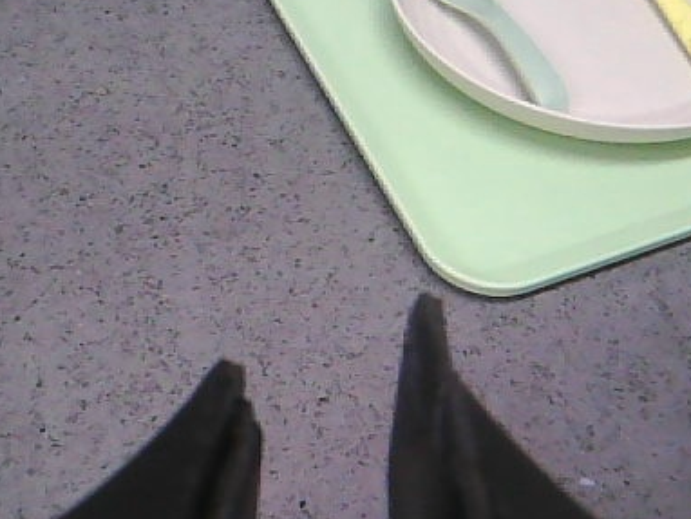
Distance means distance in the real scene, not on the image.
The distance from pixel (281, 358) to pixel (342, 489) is 5.9 cm.
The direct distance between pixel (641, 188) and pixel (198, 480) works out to 36.7 cm.
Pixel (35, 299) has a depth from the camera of 36.7 cm.
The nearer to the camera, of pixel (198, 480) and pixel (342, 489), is pixel (198, 480).
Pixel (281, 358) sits 35.5 cm from the camera.
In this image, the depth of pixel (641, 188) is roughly 41.7 cm.
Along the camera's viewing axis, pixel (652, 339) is 36.8 cm out.
